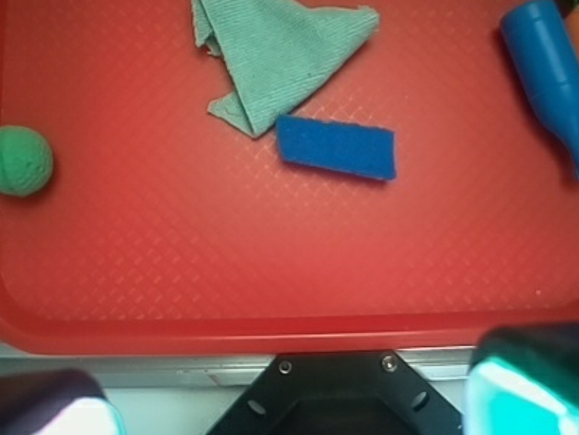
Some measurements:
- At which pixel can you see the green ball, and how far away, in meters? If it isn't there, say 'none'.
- (15,160), 0.269 metres
